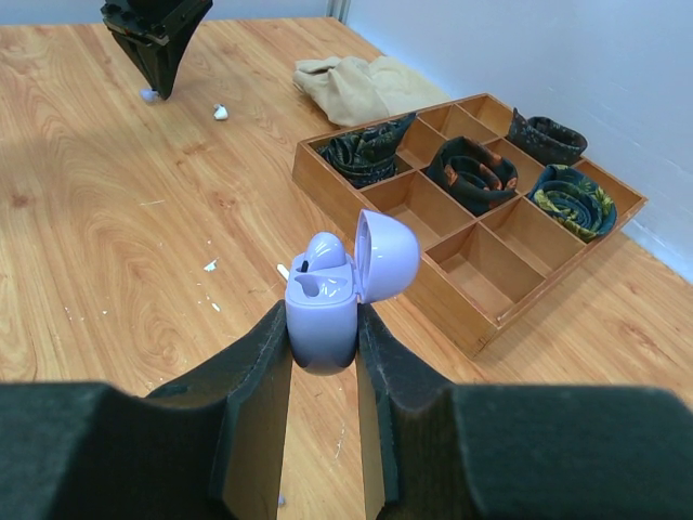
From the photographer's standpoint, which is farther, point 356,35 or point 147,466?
point 356,35

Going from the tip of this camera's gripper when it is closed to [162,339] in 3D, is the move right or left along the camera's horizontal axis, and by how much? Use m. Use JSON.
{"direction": "left", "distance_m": 0.124}

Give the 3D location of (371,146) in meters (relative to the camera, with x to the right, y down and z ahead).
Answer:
(0.027, -0.104, 0.398)

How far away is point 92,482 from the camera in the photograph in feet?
0.112

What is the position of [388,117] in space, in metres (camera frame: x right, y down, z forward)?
(0.053, -0.166, 0.499)

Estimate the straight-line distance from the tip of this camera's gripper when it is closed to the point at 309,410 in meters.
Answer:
0.169

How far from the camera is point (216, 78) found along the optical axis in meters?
0.567

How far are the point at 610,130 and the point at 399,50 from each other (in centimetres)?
39.5

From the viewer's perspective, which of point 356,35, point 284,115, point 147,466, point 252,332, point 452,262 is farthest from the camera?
point 356,35

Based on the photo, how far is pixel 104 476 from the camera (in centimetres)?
3.6

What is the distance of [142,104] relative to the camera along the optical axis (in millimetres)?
489

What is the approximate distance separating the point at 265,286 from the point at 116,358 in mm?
122

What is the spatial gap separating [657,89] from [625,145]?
0.070 m

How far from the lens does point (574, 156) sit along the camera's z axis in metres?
0.502

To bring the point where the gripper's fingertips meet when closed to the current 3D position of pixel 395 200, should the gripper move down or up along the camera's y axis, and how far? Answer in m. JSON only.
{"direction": "up", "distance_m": 0.079}

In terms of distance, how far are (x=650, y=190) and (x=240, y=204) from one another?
502 mm

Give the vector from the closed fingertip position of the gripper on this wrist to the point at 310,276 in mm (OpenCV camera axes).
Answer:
(-4, -14, -21)

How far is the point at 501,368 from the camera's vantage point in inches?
13.91

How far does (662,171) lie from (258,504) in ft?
2.002

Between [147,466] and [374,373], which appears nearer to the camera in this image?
[147,466]

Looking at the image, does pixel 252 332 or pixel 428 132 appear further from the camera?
pixel 428 132

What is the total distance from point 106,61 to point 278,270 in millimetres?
400

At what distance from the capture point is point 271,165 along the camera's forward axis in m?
0.467

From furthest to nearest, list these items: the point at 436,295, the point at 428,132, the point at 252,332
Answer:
1. the point at 428,132
2. the point at 436,295
3. the point at 252,332

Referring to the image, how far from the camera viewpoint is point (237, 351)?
0.098 meters

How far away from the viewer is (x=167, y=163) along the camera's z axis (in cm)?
43.1

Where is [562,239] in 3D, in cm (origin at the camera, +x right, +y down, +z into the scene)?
(22.5, -1.8, 42.9)
